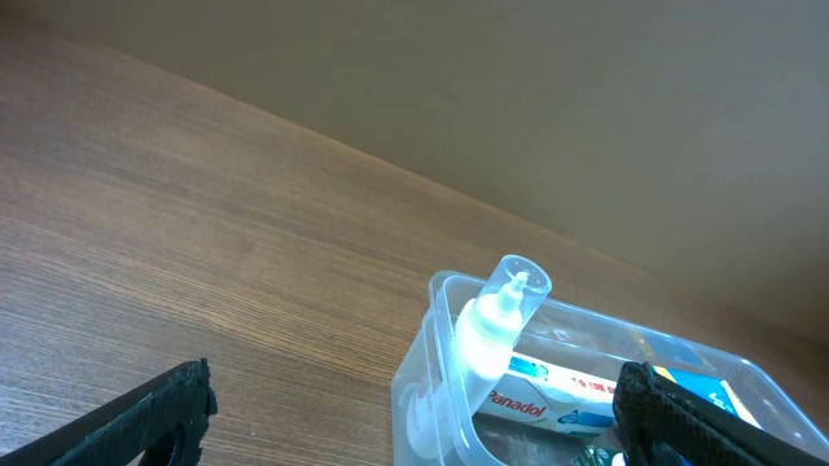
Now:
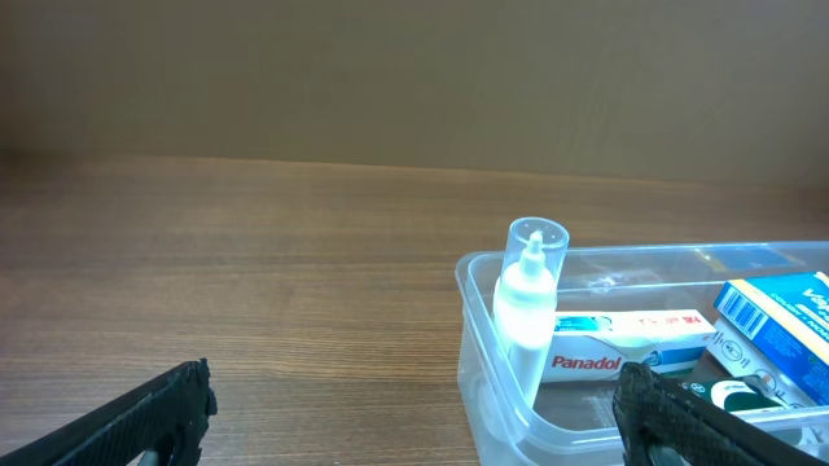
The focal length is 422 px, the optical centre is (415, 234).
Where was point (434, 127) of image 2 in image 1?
[431, 137]
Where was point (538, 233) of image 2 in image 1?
[525, 274]
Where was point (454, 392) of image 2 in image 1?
[384, 396]
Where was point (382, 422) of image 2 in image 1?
[308, 405]
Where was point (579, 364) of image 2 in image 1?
[508, 403]
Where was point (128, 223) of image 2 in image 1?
[92, 119]
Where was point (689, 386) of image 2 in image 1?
[596, 449]
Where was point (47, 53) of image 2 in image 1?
out of view
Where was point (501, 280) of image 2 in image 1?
[474, 305]
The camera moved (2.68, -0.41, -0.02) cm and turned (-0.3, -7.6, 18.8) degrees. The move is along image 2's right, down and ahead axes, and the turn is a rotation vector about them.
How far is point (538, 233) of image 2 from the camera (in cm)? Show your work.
Match in image 1: (525, 274)
Lens distortion: small
With the camera's turn undone = (525, 274) rotated by (0.3, 7.6, -18.8) degrees = (593, 225)
Disparity in x = 593 − 538 = 55 px
Pixels from centre = 593 − 415 = 178 px
Depth = (focal length × move right − pixels from centre × move ahead) / disparity = (422 × 2.68 − 178 × (-0.02)) / 55 = (1130.96 − (-3.56)) / 55 = 1134.52 / 55 = 20.6 cm
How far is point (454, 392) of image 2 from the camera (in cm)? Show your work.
Match in image 1: (384, 396)
Lens distortion: small
With the camera's turn undone = (384, 396) rotated by (0.3, 7.6, -18.8) degrees = (493, 387)
Disparity in x = 493 − 454 = 39 px
Pixels from centre = 493 − 415 = 78 px
Depth = (focal length × move right − pixels from centre × move ahead) / disparity = (422 × 2.68 − 78 × (-0.02)) / 39 = (1130.96 − (-1.56)) / 39 = 1132.52 / 39 = 29.0 cm
